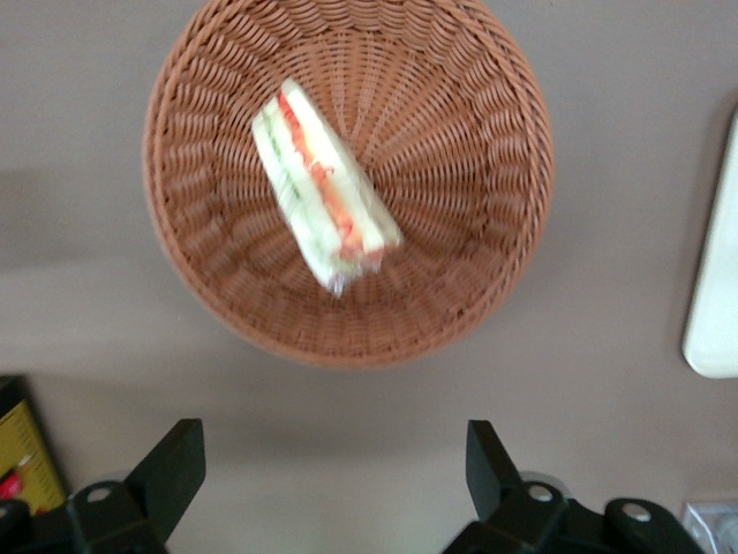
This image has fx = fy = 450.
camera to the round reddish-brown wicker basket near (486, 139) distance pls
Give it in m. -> 0.344
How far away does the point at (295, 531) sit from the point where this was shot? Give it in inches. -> 20.6
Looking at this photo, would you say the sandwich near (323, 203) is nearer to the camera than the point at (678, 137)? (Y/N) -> Y
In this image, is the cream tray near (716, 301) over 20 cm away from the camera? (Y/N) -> Y
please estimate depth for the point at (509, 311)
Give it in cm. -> 41.5
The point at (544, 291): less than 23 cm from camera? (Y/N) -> N
